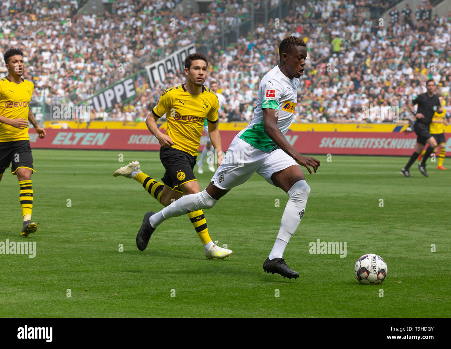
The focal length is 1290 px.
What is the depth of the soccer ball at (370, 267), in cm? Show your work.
Endpoints: (354, 269), (387, 269)
Real size: about 29.1 cm
Size in pixels = 387 - 354 = 33 px
Depth = focal length * real size / size in pixels = 1290 * 29.1 / 33 = 1137.5 cm
